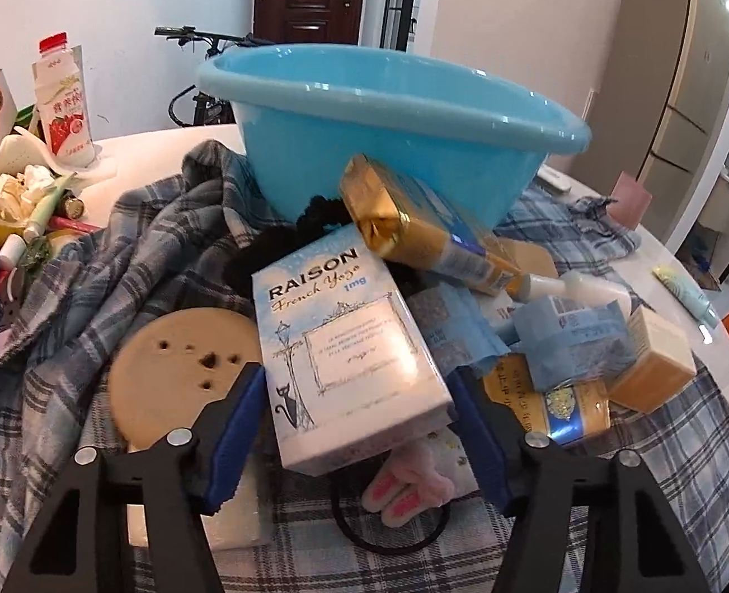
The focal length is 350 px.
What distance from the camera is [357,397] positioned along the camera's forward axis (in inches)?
3.93

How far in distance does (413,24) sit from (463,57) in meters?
1.04

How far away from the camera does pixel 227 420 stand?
82mm

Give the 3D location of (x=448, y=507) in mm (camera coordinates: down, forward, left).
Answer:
(94, 129, -38)

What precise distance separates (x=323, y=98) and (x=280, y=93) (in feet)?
0.07

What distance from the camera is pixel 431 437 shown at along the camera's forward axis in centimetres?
12.7

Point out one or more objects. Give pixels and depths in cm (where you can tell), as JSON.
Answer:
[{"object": "pale blue RAISON box", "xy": [346, 350], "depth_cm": 10.9}, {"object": "plush bunny", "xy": [413, 484], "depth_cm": 11.8}, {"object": "gold packet", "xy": [413, 227], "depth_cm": 11.9}, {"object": "tan block", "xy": [653, 361]}, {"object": "blue basin", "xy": [401, 143], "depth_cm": 14.4}, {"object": "milk bottle", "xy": [63, 103]}]

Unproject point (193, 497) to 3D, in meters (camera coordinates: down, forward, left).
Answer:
(0.045, 0.059, 0.037)

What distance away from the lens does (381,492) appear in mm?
123

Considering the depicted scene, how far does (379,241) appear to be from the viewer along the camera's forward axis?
0.12 meters

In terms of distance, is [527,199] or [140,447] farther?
[527,199]

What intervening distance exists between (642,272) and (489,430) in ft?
1.15

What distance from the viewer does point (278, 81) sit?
0.12 meters

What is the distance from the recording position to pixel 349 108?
4.69 inches

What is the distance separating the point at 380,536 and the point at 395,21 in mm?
2791

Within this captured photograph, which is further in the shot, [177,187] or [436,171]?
[177,187]

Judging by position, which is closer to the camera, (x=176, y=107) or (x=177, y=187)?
(x=177, y=187)

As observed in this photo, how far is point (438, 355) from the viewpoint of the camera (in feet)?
0.42
